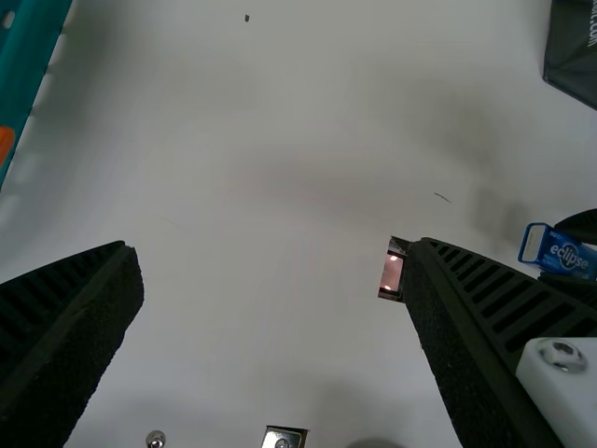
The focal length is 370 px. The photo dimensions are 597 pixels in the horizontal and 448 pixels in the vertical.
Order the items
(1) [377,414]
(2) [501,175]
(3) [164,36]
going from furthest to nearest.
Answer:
1. (2) [501,175]
2. (1) [377,414]
3. (3) [164,36]

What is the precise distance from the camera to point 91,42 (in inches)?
10.96

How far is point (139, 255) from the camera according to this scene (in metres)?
0.276

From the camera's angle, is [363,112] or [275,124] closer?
[275,124]

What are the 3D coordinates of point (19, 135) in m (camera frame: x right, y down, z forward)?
(-0.195, -0.057, 0.252)

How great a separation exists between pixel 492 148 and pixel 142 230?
369 mm

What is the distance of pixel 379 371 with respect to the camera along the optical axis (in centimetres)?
33.4

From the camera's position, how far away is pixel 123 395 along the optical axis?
264 millimetres

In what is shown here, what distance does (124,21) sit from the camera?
0.288m

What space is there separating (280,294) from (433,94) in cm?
26.2

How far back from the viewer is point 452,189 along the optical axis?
0.380 metres

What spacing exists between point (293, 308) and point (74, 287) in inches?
9.32

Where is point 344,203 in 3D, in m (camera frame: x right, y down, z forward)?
(0.043, -0.014, 0.337)

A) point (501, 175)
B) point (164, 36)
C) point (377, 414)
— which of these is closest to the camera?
point (164, 36)

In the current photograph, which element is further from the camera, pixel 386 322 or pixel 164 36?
pixel 386 322

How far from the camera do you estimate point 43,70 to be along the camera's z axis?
0.261 m

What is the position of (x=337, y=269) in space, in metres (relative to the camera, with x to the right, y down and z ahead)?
(0.035, 0.046, 0.329)

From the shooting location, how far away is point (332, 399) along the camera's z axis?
1.038 ft

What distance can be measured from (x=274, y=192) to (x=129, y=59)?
6.18 inches

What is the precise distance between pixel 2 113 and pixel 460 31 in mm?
431

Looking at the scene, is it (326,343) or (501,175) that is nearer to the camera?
(326,343)

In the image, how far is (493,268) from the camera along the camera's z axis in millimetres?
95

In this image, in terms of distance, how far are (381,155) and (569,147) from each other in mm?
272
